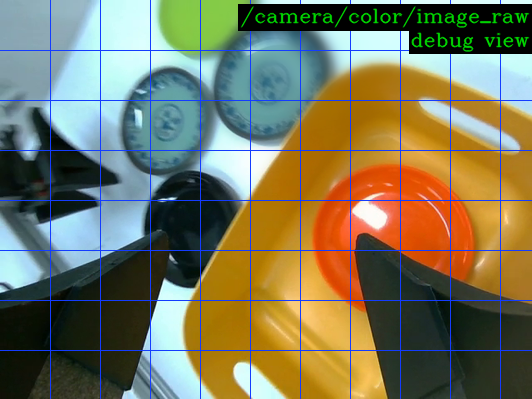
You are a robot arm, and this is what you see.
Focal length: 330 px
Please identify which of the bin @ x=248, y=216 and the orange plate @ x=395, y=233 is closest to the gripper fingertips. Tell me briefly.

The bin.

